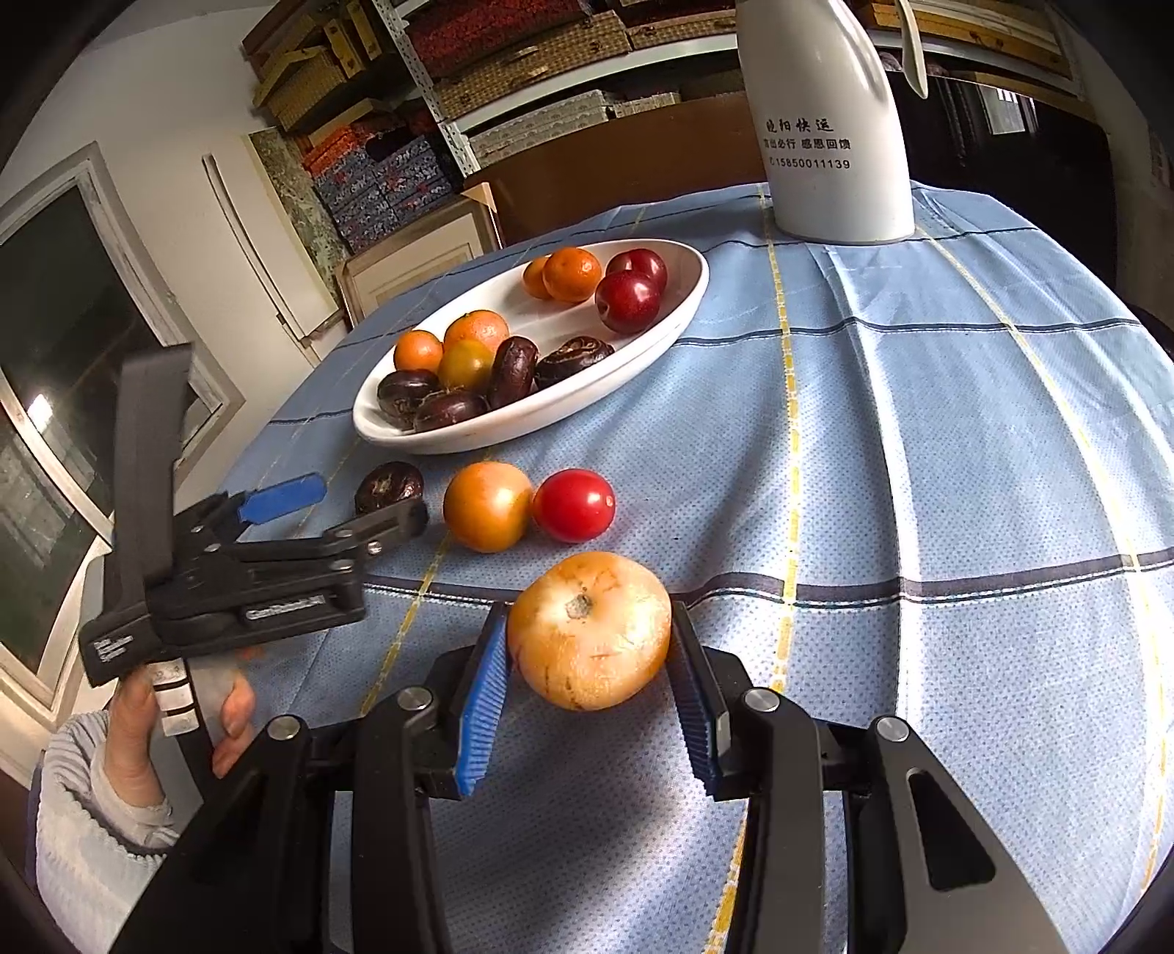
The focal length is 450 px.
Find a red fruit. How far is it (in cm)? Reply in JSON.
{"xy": [572, 505], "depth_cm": 16.6}
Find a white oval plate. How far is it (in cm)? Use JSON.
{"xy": [548, 323], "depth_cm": 32.5}
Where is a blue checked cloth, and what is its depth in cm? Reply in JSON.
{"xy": [968, 459], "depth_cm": 13.4}
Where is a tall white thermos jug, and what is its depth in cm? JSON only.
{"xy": [808, 140], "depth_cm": 23.8}
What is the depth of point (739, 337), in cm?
23.9
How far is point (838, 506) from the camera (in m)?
0.147
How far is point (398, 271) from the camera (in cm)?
119.9
